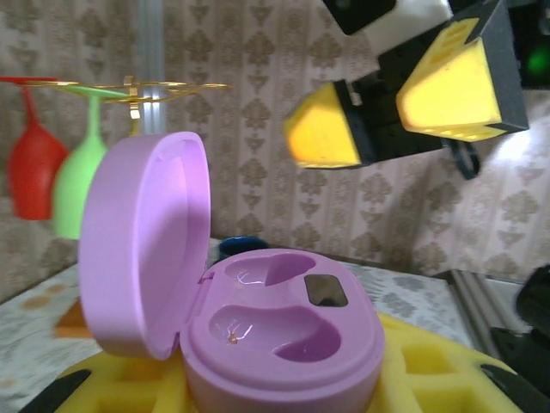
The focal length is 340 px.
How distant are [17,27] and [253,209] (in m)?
0.535

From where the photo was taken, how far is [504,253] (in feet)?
2.286

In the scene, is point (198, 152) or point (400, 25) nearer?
point (198, 152)

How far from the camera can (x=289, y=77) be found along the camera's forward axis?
713 mm

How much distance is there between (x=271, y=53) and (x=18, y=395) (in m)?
0.689

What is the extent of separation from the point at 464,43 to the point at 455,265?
70.4 centimetres

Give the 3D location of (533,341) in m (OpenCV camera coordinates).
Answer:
(0.326, 0.171, 0.424)

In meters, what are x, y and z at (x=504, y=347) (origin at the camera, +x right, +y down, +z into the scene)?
(0.333, 0.205, 0.486)

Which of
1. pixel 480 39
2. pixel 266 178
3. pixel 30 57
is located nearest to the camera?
pixel 480 39

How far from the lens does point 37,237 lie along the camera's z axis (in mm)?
574

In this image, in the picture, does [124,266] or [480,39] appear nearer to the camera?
[124,266]

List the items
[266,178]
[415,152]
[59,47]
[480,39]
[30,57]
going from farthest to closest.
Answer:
[266,178]
[59,47]
[30,57]
[415,152]
[480,39]

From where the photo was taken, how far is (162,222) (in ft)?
0.254

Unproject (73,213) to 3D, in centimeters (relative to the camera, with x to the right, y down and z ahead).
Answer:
(-23.1, 0.8, 37.5)

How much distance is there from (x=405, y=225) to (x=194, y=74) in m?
0.584

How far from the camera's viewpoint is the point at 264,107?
29.25 inches

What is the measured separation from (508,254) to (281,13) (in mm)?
688

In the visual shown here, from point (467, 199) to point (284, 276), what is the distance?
2.320ft

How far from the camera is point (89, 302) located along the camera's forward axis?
0.153ft

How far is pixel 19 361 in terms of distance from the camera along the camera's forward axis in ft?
1.348

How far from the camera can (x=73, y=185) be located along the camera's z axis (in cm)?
37.2

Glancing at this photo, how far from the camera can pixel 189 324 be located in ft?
0.209

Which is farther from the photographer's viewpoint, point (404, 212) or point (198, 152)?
point (404, 212)
